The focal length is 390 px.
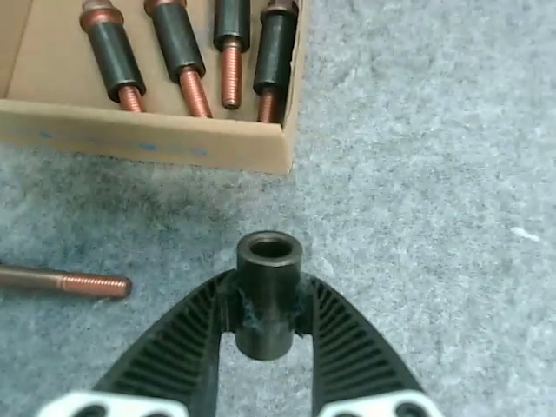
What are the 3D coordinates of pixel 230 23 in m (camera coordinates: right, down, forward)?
(-0.027, -0.087, 0.185)

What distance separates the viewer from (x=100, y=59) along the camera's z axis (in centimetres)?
18.7

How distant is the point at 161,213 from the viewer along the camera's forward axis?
0.19m

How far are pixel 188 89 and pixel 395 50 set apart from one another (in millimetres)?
104

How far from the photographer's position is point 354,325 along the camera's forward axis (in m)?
0.10

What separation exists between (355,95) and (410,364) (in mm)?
127

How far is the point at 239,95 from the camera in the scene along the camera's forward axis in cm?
18.8

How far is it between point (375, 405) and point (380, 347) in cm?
2.0

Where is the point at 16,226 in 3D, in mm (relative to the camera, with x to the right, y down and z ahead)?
(-131, 8, 189)

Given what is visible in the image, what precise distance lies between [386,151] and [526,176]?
0.214 ft

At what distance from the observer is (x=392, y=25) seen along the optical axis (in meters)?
0.20

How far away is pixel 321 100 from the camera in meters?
0.19

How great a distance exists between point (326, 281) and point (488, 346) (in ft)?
0.25

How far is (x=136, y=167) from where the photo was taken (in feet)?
0.63

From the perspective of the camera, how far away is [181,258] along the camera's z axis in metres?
0.18

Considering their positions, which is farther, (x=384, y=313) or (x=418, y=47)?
(x=418, y=47)

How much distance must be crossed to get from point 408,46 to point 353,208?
0.09 m

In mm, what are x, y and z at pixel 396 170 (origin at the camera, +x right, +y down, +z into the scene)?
(51, -18, 186)

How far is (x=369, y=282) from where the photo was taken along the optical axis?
178mm
